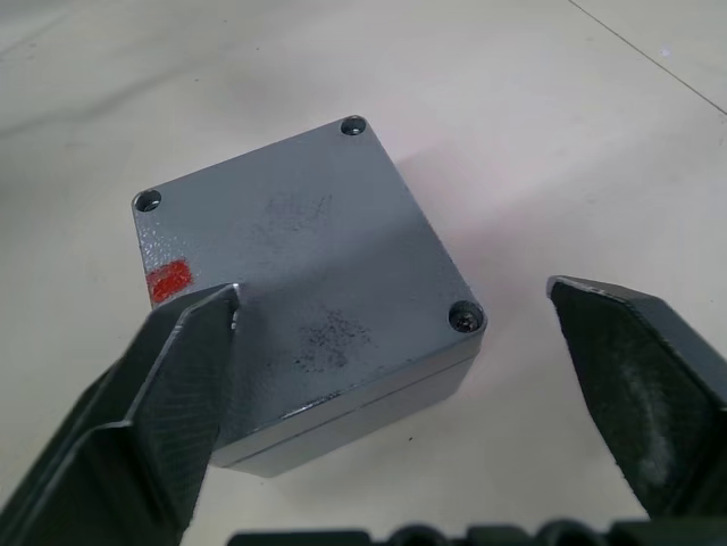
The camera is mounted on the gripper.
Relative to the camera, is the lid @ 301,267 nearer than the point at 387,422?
Yes
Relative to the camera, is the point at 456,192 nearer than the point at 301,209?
No
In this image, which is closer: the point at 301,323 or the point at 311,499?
The point at 301,323
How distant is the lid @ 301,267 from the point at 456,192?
3.6 inches
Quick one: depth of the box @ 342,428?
4.5 inches
